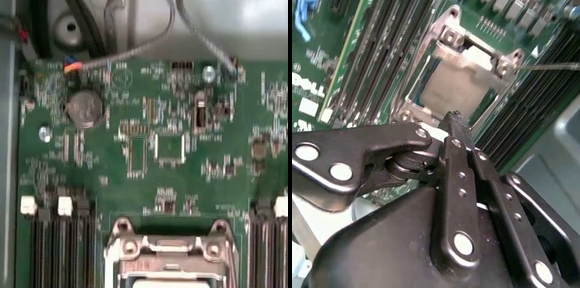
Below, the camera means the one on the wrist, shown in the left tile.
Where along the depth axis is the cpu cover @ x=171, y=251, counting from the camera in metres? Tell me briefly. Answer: Looking through the camera, the cpu cover @ x=171, y=251 is about 0.192m away.
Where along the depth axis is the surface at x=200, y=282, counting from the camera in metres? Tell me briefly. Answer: Looking through the camera, the surface at x=200, y=282 is about 0.187m away.
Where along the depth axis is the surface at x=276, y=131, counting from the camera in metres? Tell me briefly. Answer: Looking through the camera, the surface at x=276, y=131 is about 0.200m away.
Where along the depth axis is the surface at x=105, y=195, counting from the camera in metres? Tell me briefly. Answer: Looking through the camera, the surface at x=105, y=195 is about 0.203m away.
